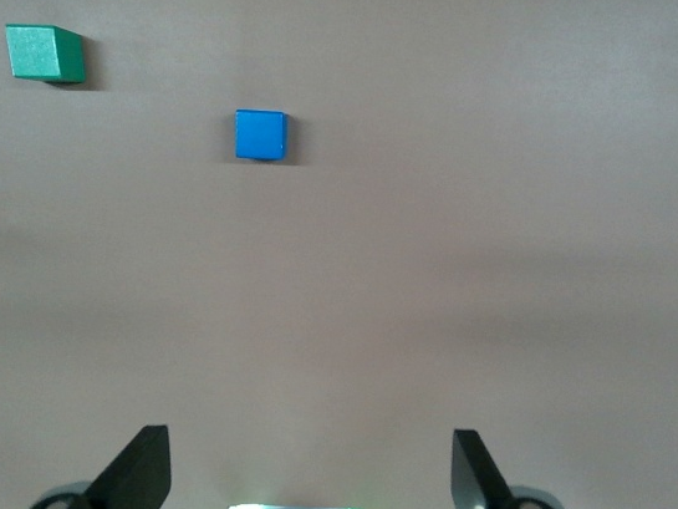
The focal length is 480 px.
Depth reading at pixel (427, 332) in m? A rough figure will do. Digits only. 0.62
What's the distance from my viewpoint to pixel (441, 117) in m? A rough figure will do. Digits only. 0.56
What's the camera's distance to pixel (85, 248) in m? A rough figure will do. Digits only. 0.59
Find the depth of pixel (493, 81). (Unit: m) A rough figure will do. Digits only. 0.55
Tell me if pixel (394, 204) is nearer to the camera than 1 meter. Yes.
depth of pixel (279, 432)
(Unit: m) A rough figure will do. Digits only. 0.66
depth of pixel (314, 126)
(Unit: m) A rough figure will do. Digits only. 0.56
